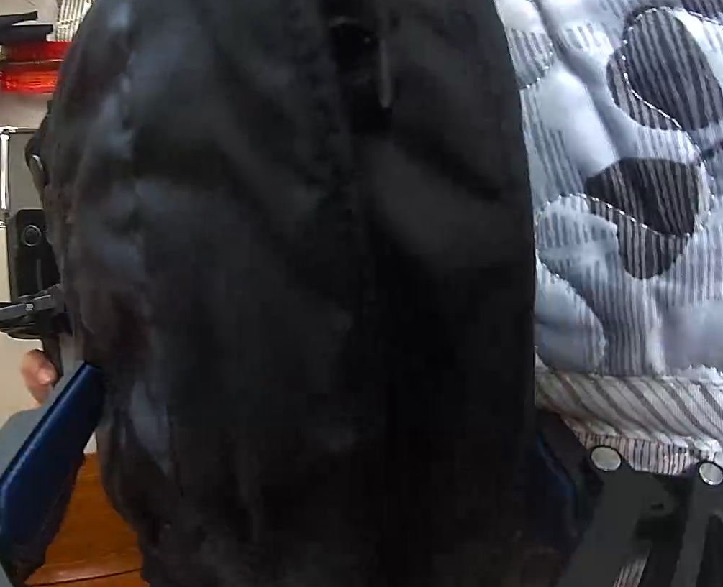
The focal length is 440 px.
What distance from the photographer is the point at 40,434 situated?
71 mm

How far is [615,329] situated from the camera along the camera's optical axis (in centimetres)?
8.0

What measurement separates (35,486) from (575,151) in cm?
12.3

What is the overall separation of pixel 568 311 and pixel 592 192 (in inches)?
1.02

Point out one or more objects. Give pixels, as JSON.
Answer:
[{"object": "bedspread", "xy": [715, 132]}, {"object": "pants", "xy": [312, 233]}]

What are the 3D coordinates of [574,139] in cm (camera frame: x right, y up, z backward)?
(4.2, 2.8, -7.4)

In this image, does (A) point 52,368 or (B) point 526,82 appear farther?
(A) point 52,368

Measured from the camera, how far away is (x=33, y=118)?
1.73 meters

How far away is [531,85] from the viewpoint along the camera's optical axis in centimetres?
7.7

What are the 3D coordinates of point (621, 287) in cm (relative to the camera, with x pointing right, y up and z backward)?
(5.2, 0.0, -7.6)

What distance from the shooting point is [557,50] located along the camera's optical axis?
0.07 metres

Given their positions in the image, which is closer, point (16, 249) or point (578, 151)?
point (578, 151)

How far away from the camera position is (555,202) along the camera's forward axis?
0.08 meters

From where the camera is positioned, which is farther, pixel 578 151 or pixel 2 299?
pixel 2 299

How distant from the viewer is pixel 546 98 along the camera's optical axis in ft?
0.25

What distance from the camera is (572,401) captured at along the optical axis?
0.09 meters

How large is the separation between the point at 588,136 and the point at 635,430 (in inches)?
2.34

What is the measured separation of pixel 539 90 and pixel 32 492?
0.13 meters
